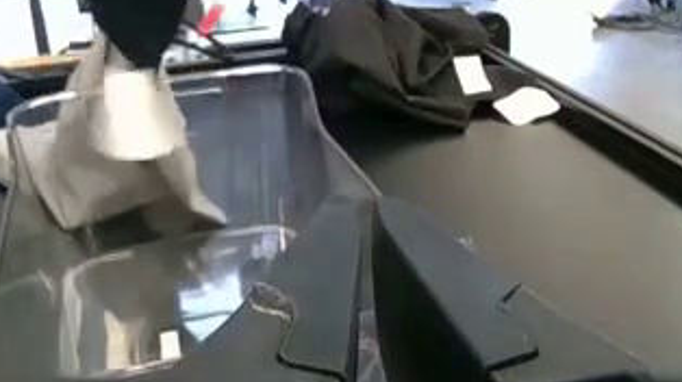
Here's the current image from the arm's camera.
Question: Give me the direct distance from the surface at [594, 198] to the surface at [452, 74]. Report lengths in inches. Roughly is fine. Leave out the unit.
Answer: 8

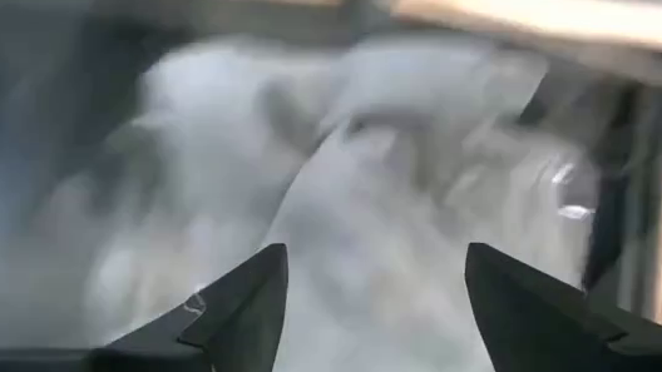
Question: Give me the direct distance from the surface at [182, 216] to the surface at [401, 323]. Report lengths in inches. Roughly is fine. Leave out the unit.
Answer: 5

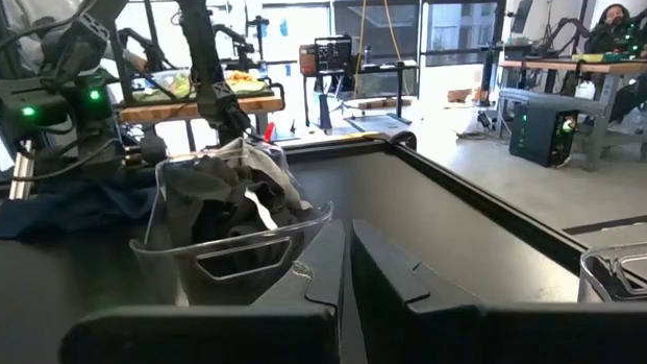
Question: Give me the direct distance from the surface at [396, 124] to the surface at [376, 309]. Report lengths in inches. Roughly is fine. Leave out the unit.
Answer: 124

